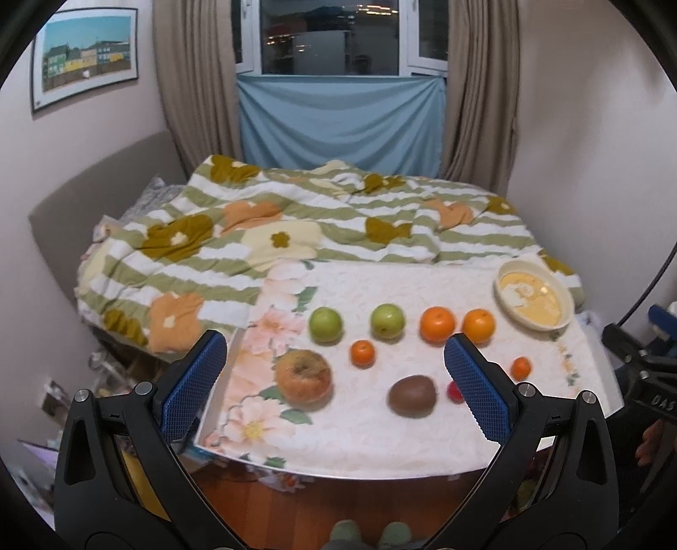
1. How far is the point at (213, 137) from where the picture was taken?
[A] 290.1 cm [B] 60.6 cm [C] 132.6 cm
[C] 132.6 cm
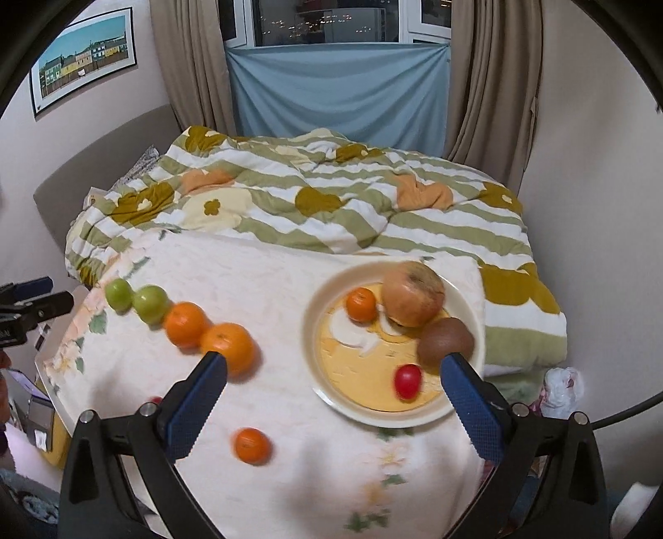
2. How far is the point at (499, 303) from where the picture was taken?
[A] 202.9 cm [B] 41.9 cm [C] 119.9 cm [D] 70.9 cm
[B] 41.9 cm
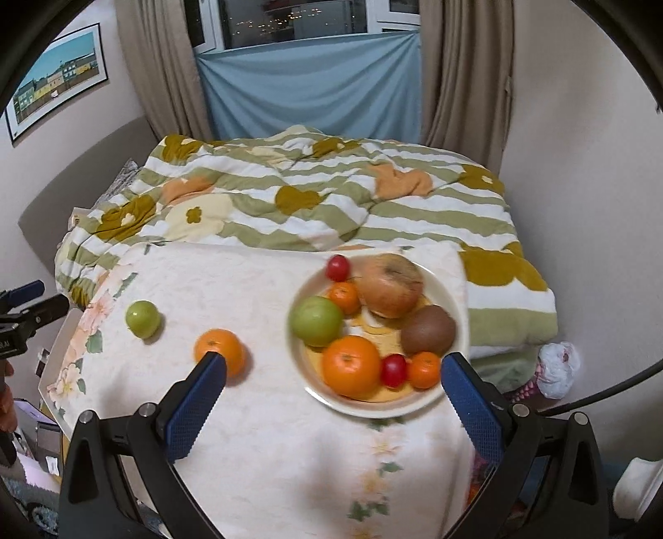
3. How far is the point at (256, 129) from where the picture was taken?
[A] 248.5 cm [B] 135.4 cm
[B] 135.4 cm
